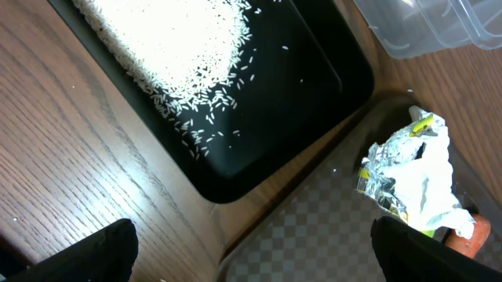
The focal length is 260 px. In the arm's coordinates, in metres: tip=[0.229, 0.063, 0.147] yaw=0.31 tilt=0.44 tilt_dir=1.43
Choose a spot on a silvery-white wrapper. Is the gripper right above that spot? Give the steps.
Silvery-white wrapper: at (406, 181)
Going straight down, the gripper lands at: (219, 165)
Error right in the picture ~ 0.181 m
Error up in the picture ~ -0.014 m
Picture right, in the arm's axes = (cos(yaw), sin(yaw)) = (cos(0.31), sin(0.31)) = (0.952, 0.305)
Picture up, in the arm's axes = (-sin(yaw), cos(yaw)) = (-0.305, 0.952)
Move = error right * picture right + error up * picture up = 0.181 * (0.952, 0.305) + (-0.014) * (-0.305, 0.952) = (0.177, 0.042) m
New position = tip + move = (0.229, 0.063) + (0.177, 0.042) = (0.406, 0.105) m
Length of the move = sqrt(0.177**2 + 0.042**2) = 0.182 m
Lined up (within 0.02 m)? 0.182 >= 0.02, so no
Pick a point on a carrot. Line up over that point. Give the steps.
Carrot: at (467, 247)
Going straight down, the gripper lands at: (219, 165)
Error right in the picture ~ 0.267 m
Error up in the picture ~ -0.090 m
Picture right, in the arm's axes = (cos(yaw), sin(yaw)) = (cos(0.31), sin(0.31)) = (0.952, 0.305)
Picture up, in the arm's axes = (-sin(yaw), cos(yaw)) = (-0.305, 0.952)
Move = error right * picture right + error up * picture up = 0.267 * (0.952, 0.305) + (-0.090) * (-0.305, 0.952) = (0.282, -0.004) m
New position = tip + move = (0.229, 0.063) + (0.282, -0.004) = (0.511, 0.059) m
Length of the move = sqrt(0.282**2 + (-0.004)**2) = 0.282 m
Already lined up (within 0.02 m)? 0.282 >= 0.02, so no
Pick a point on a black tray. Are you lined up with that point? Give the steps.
Black tray: at (288, 110)
Going straight down, the gripper lands at: (219, 165)
Error right in the picture ~ 0.067 m
Error up in the picture ~ 0.054 m
Picture right, in the arm's axes = (cos(yaw), sin(yaw)) = (cos(0.31), sin(0.31)) = (0.952, 0.305)
Picture up, in the arm's axes = (-sin(yaw), cos(yaw)) = (-0.305, 0.952)
Move = error right * picture right + error up * picture up = 0.067 * (0.952, 0.305) + 0.054 * (-0.305, 0.952) = (0.047, 0.072) m
New position = tip + move = (0.229, 0.063) + (0.047, 0.072) = (0.276, 0.135) m
Length of the move = sqrt(0.047**2 + 0.072**2) = 0.086 m
Lined up (within 0.02 m)? 0.086 >= 0.02, so no
